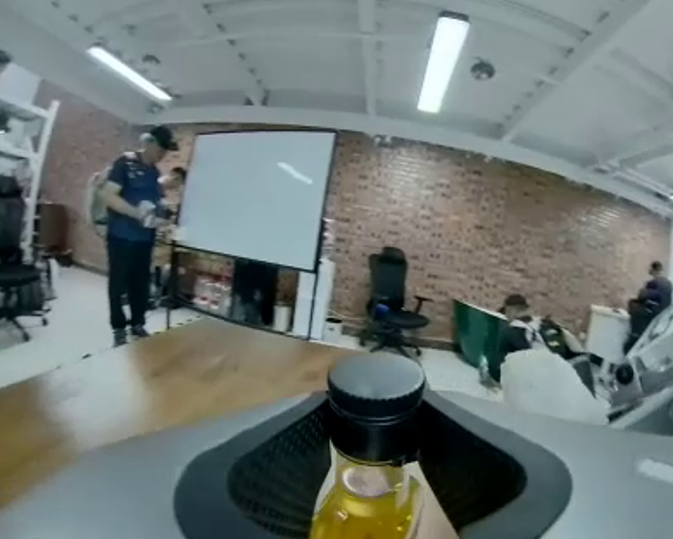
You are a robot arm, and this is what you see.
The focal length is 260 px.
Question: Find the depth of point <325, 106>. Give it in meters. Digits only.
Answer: 3.15

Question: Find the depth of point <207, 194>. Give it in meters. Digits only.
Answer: 1.81

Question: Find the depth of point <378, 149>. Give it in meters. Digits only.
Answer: 3.03

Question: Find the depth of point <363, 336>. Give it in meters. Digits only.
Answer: 2.93

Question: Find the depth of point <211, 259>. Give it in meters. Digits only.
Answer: 2.93

